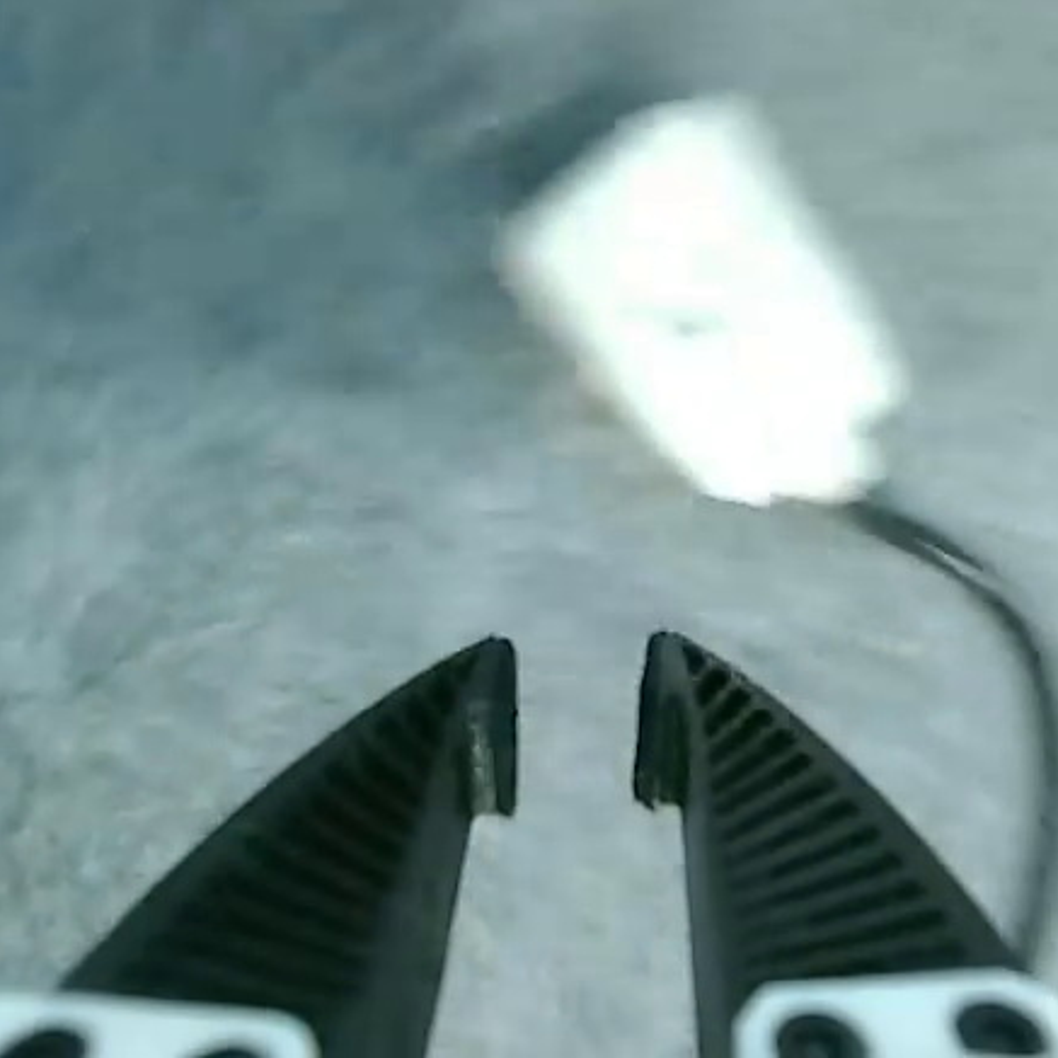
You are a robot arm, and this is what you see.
Prompt: Tell me the width of the blurred white block near (710, 296) in the real world.
Response: 0.041 meters

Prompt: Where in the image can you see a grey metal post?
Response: I don't see any grey metal post in this image.

